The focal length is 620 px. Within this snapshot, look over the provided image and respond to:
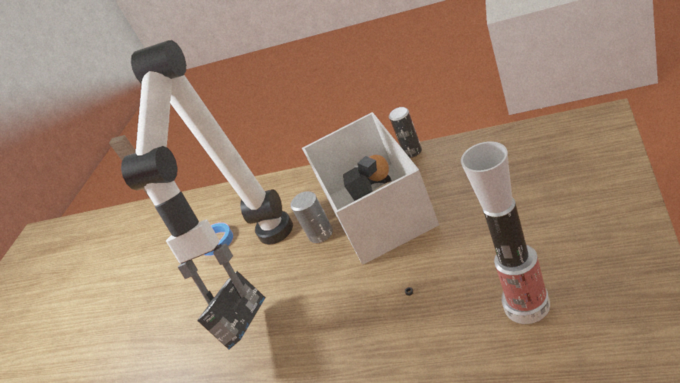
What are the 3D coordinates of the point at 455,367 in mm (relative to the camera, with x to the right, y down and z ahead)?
(213, 323, 1147)

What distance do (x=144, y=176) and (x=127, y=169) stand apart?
0.126 feet

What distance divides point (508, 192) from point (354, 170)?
0.614 m

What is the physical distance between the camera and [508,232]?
102.6 centimetres

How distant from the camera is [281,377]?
1276 millimetres

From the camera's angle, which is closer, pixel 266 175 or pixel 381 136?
pixel 381 136

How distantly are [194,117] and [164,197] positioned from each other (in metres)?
0.197

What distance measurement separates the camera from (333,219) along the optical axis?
159.6cm

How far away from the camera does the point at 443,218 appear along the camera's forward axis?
1.452m

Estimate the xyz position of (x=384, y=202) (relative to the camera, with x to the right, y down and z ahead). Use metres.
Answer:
(0.097, 0.024, 1.359)

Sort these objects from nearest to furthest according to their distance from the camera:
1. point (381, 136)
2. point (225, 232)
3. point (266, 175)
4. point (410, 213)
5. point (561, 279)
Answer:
point (561, 279) < point (410, 213) < point (381, 136) < point (225, 232) < point (266, 175)

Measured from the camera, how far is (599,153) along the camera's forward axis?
142.7 centimetres

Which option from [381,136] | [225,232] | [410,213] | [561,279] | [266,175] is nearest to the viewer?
[561,279]

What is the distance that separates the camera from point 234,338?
126.7 centimetres

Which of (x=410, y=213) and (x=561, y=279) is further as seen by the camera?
(x=410, y=213)

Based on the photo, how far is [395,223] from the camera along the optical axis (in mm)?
1399

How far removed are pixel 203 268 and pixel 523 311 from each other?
0.854 metres

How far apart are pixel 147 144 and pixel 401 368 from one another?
0.660 m

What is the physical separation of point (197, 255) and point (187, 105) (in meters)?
0.317

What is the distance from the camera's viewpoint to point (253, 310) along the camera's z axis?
1357 mm

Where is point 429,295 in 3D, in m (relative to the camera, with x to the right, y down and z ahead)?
(0.187, 0.215, 1.296)

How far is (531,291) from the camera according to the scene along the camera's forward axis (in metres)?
1.104

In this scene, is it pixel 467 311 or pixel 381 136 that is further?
pixel 381 136
